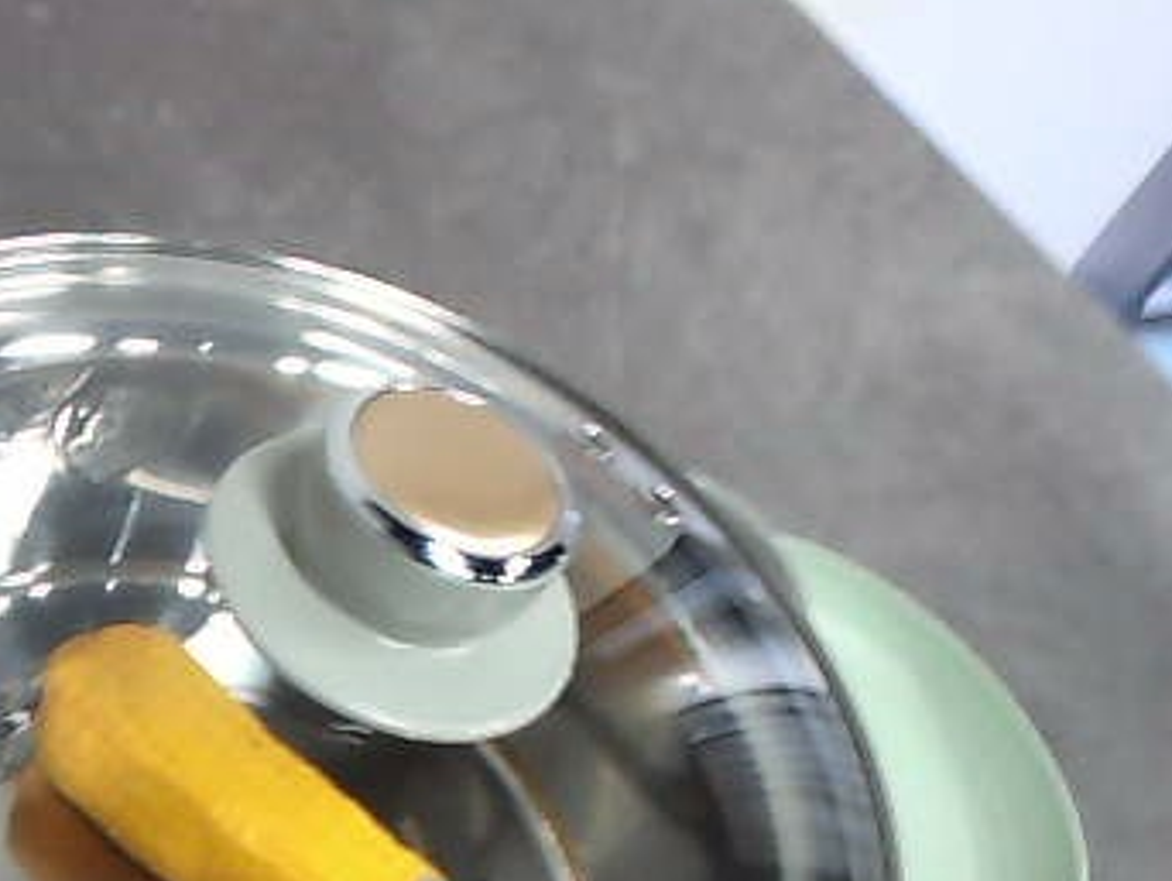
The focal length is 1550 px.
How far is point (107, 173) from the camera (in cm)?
60.4
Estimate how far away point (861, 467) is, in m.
0.69
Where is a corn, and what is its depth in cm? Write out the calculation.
Location: (145, 742)
Edges: (154, 872), (272, 738)
Apparent size = sqrt((272 - 154)^2 + (872 - 738)^2) = 179 px
Real size ≈ 3.6 cm
Depth = focal length * real size / apparent size = 1550 * 3.6 / 179 = 31.2 cm
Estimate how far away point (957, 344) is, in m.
0.81
